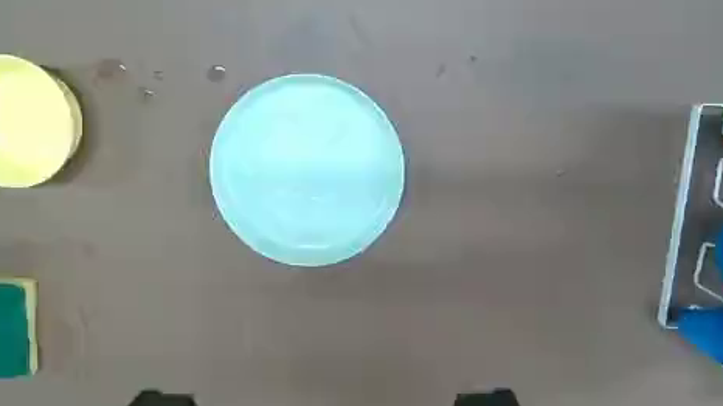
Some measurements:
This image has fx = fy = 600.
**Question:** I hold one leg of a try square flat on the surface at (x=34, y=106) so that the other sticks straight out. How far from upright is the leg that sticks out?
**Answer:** 2 deg

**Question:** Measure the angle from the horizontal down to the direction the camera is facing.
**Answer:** 78 deg

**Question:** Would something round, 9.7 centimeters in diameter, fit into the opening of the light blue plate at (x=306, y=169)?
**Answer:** Yes

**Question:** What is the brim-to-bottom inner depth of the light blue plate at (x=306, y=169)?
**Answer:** 1.4 centimeters

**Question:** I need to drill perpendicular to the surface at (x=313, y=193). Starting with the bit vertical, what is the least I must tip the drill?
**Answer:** 2 deg

